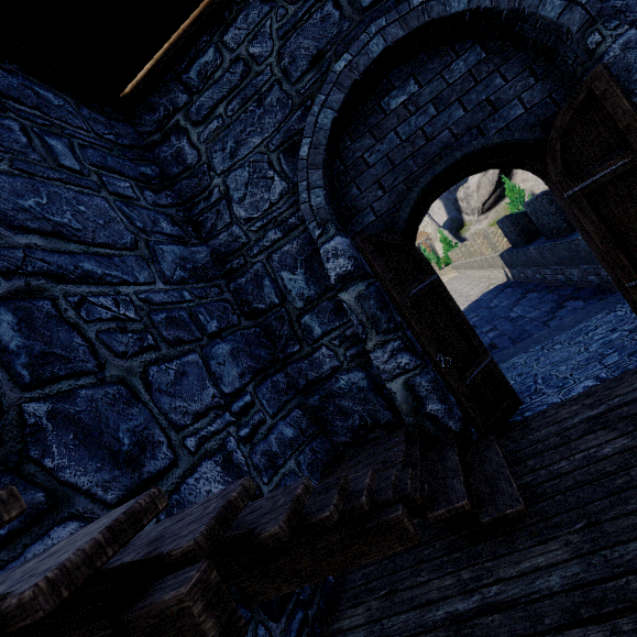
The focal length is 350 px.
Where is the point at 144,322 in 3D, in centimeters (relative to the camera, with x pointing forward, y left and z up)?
(299, 148, -4)

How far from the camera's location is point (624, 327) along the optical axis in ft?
14.5

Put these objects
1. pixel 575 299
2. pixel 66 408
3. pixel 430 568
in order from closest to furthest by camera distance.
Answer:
pixel 66 408 < pixel 430 568 < pixel 575 299

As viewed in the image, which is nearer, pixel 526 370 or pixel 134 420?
pixel 134 420

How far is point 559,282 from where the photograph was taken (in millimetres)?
8001

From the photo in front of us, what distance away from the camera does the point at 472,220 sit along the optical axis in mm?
64264

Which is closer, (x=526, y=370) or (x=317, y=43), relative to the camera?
(x=317, y=43)

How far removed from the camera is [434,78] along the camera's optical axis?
4006mm

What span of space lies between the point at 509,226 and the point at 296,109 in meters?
8.02

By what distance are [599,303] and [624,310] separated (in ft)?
2.68

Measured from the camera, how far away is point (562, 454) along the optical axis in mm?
2991

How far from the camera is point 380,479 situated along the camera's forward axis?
8.28ft

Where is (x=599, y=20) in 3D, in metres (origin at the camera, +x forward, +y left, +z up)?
(3.16, -2.53, 2.69)

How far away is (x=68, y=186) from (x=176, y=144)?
1.84 meters

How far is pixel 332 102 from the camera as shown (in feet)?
12.7

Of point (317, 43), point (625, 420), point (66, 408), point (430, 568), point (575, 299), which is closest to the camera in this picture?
point (66, 408)

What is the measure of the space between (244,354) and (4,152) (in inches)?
106

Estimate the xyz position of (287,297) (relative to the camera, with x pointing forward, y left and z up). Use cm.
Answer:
(442, 39, 27)

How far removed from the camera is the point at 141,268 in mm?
3338

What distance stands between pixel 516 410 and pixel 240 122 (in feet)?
15.6

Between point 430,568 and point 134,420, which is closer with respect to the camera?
point 134,420

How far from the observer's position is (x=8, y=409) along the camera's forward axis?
184 centimetres

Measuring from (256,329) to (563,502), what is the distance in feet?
11.0
